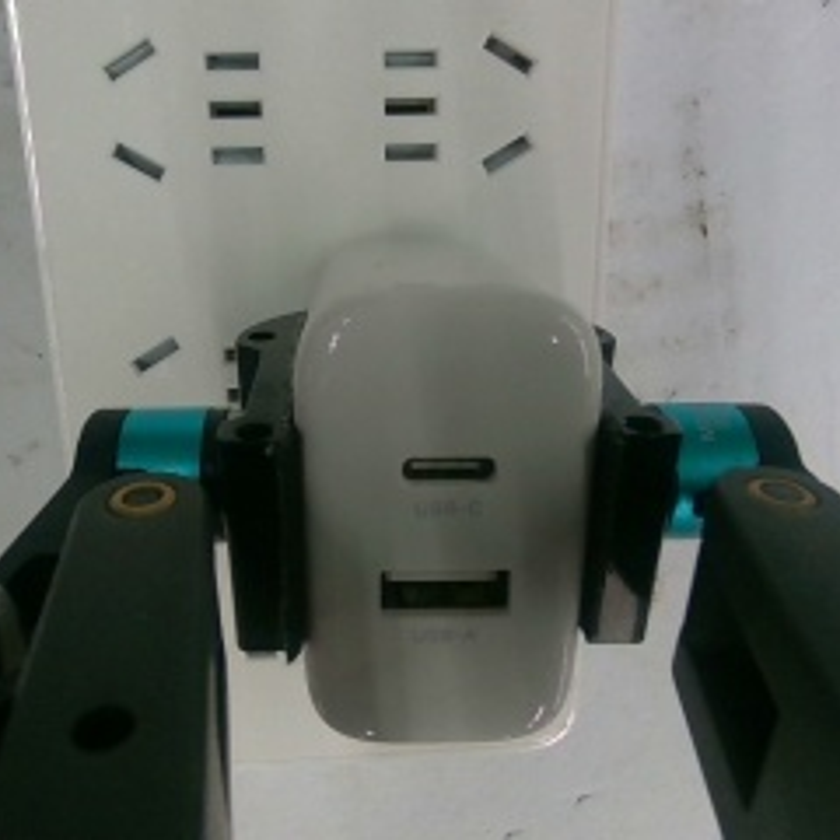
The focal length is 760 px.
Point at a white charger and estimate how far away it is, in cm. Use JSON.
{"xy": [446, 358], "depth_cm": 8.0}
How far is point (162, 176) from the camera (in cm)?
11.1
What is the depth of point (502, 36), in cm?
10.8
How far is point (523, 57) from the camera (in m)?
0.109
